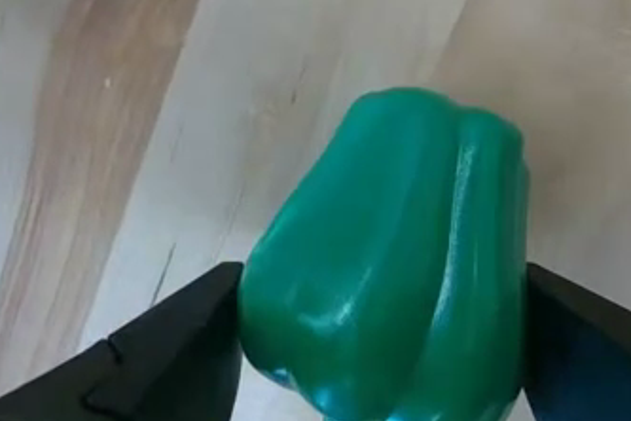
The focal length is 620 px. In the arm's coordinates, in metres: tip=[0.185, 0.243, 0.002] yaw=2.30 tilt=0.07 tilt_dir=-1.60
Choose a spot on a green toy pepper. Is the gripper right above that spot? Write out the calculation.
Green toy pepper: at (389, 275)
Going straight down, the gripper lands at: (389, 294)
Gap right in the image ≈ -0.001 m
Gap up in the image ≈ 0.011 m
Image right, in the arm's axes = (cos(yaw), sin(yaw)) = (cos(2.30), sin(2.30)) = (-0.666, 0.746)
Image up, in the arm's axes = (-sin(yaw), cos(yaw)) = (-0.746, -0.666)
Move = gap right * image right + gap up * image up = -0.001 * (-0.666, 0.746) + 0.011 * (-0.746, -0.666) = (-0.008, -0.008) m
Goal = tip + move = (0.185, 0.243) + (-0.008, -0.008) = (0.177, 0.235) m
Distance to move = sqrt((-0.008)^2 + (-0.008)^2) = 0.011 m
Lined up (within 0.02 m)? 0.011 < 0.02, so yes
